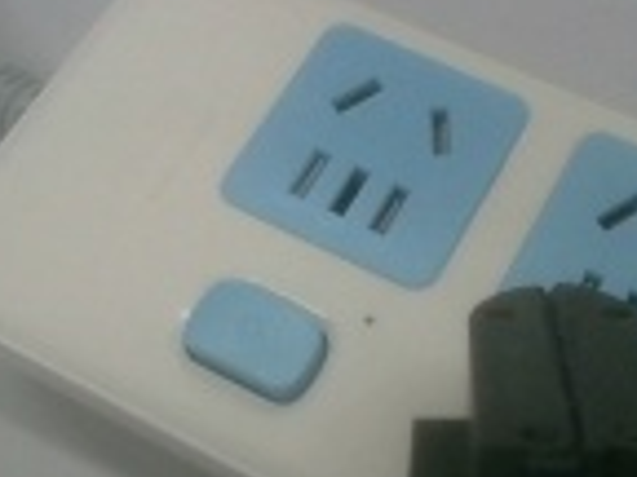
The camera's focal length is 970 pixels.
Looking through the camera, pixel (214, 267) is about 133mm away.
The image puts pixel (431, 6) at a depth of 183mm.
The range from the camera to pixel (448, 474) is 80mm.
